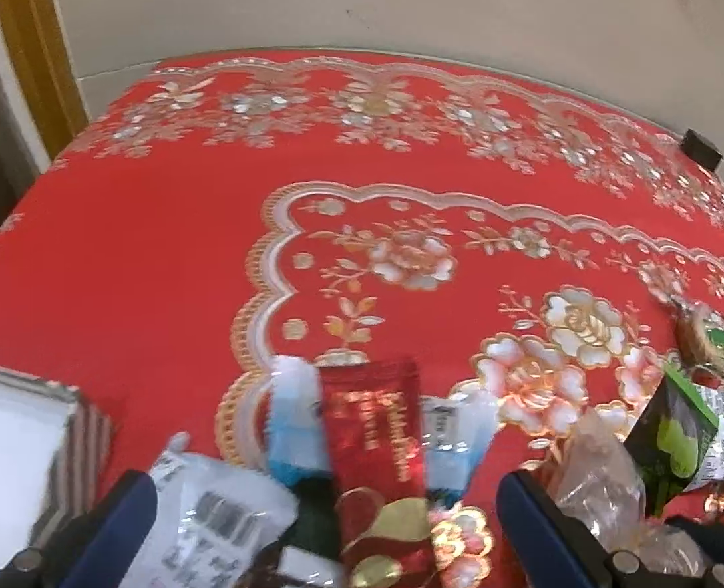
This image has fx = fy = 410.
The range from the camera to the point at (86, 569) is 0.054m.
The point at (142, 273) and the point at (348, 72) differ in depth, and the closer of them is the point at (142, 273).
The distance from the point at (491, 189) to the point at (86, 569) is 0.301m.
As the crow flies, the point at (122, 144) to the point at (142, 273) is 0.174m.
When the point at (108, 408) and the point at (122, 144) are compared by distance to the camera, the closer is the point at (108, 408).
